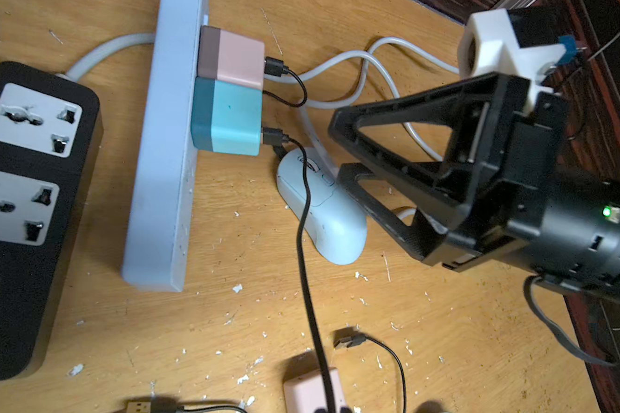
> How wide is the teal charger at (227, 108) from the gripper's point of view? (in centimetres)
I'd say 4.4cm.
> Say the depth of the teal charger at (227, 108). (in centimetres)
Approximately 20.9cm.
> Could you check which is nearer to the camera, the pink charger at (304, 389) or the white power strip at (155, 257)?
The white power strip is nearer the lens.
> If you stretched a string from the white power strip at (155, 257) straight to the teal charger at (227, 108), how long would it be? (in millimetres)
Somewhere around 103mm.
